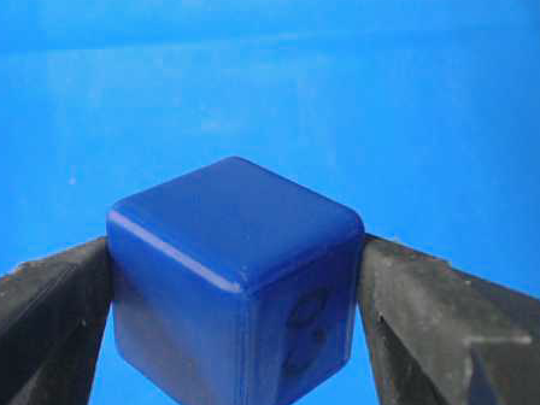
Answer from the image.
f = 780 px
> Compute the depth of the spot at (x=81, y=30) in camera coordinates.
20.1 in.
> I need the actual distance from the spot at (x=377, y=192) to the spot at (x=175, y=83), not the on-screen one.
5.7 in.
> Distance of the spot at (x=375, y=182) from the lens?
19.1 in.
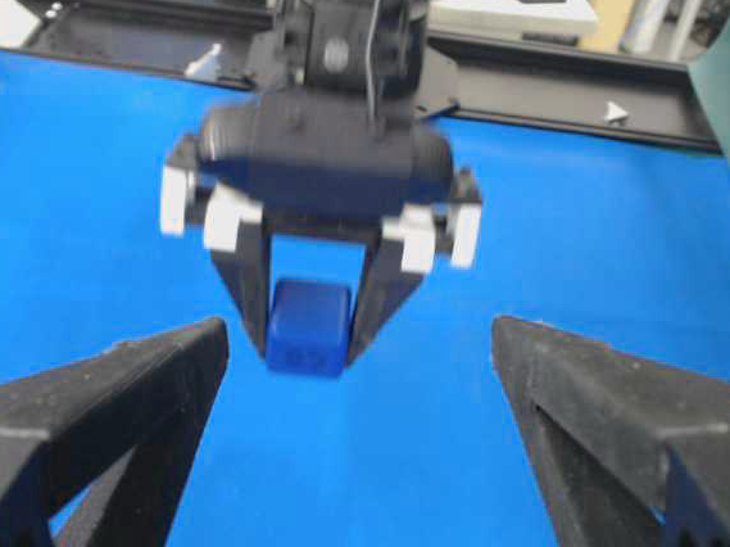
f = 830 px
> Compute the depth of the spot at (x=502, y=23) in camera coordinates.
42.6 in.
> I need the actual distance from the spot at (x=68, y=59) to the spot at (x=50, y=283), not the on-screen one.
11.4 in.
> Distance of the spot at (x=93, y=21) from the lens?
33.0 in.
